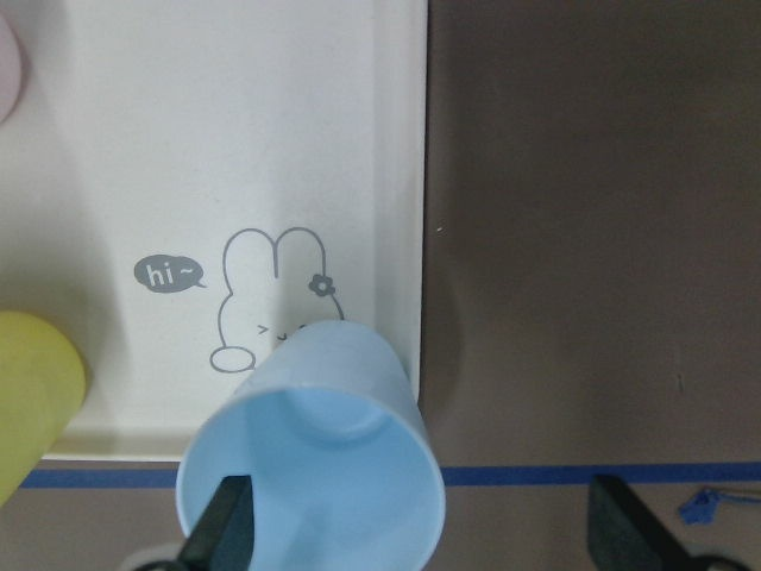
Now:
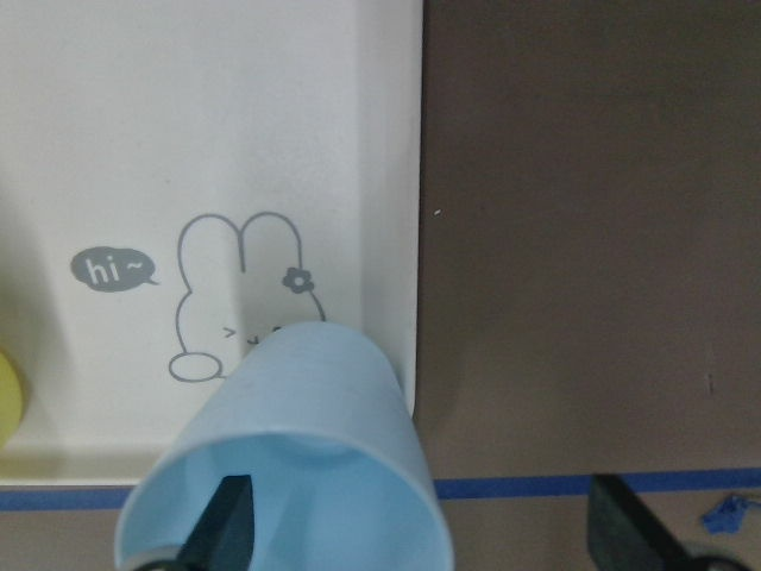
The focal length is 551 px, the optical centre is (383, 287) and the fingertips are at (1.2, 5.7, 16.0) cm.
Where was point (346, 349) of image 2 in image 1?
[361, 339]
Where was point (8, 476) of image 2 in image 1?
[71, 451]
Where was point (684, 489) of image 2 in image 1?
[661, 481]
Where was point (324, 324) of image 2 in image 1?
[342, 322]
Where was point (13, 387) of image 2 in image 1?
[80, 372]
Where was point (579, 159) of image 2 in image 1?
[559, 186]
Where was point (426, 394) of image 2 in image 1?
[429, 387]
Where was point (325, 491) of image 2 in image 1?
[340, 466]
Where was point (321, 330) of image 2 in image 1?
[340, 327]
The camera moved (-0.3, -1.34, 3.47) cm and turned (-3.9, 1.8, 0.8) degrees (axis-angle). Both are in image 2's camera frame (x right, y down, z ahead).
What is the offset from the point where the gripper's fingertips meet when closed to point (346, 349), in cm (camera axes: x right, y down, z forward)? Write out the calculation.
In image 1: (361, 339)
Lens distortion: small
With the camera's turn undone = (361, 339) rotated by (3.9, -1.8, -0.8) degrees = (344, 302)
Parallax in y = 302 - 349 = -47 px
Pixels from centre = 302 - 287 = 15 px
Depth = (focal length · move down - pixels from centre · move ahead) / parallax = (551 · (-1.34) - 15 · 3.47) / (-47) = (-738.34 - 52.05) / (-47) = -790.39 / (-47) = 16.8 cm
Right of the camera = (x - centre x) · depth / focal length = (346 - 383) · 16.8 / 551 = -1.1 cm
Down from the camera = (y - centre y) · depth / focal length = (349 - 287) · 16.8 / 551 = 1.9 cm
From the fingertips = (right, down, depth) - fingertips = (-1.1, 1.9, 16.8) - (1.2, 5.7, 16.0) = (-2.3, -3.8, 0.8) cm
If I closed now, would that point be between the fingertips? no
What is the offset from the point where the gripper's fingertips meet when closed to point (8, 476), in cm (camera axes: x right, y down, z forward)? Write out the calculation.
In image 1: (71, 451)
Lens distortion: small
With the camera's turn undone = (71, 451) rotated by (3.9, -1.8, -0.8) degrees = (56, 418)
Parallax in y = 418 - 476 = -58 px
Pixels from centre = 418 - 287 = 131 px
Depth = (focal length · move down - pixels from centre · move ahead) / parallax = (551 · (-1.34) - 131 · 3.47) / (-58) = (-738.34 - 454.57) / (-58) = -1192.91 / (-58) = 20.6 cm
Right of the camera = (x - centre x) · depth / focal length = (8 - 383) · 20.6 / 551 = -14.0 cm
Down from the camera = (y - centre y) · depth / focal length = (476 - 287) · 20.6 / 551 = 7.1 cm
From the fingertips = (right, down, depth) - fingertips = (-14.0, 7.1, 20.6) - (1.2, 5.7, 16.0) = (-15.2, 1.4, 4.6) cm
If I closed now, would that point be between the fingertips? no
